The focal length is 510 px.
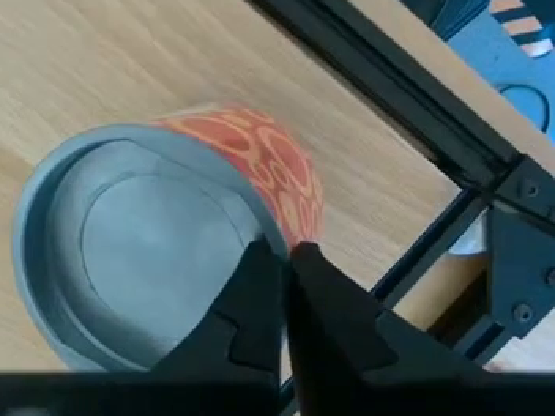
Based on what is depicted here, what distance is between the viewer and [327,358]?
72 millimetres

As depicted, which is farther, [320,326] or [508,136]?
[508,136]

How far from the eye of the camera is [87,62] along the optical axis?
6.20 inches

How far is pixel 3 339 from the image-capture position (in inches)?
7.11

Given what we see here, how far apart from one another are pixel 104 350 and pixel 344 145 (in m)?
0.103

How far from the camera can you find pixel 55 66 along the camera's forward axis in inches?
6.15

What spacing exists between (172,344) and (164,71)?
88 millimetres

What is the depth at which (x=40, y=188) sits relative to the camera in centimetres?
10.9

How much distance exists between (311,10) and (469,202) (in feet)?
0.323

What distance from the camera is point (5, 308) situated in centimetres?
17.7

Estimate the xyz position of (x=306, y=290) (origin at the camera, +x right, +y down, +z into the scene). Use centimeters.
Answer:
(0.4, 1.3, 8.4)

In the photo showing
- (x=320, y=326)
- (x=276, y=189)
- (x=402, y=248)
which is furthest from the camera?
(x=402, y=248)

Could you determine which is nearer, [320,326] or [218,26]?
[320,326]

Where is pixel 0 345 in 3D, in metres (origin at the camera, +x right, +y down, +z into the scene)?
(-0.103, 0.051, 0.181)

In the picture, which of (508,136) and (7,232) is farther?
(508,136)

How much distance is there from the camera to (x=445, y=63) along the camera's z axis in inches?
8.22

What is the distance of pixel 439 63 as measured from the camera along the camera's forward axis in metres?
0.208

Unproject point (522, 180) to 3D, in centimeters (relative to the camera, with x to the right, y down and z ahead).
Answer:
(9.6, -1.1, 21.2)

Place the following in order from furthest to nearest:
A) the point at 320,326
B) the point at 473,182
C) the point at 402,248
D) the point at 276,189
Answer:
the point at 473,182, the point at 402,248, the point at 276,189, the point at 320,326

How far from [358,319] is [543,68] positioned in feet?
4.147

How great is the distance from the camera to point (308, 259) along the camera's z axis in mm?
100

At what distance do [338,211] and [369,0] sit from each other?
83 millimetres

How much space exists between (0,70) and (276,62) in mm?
89
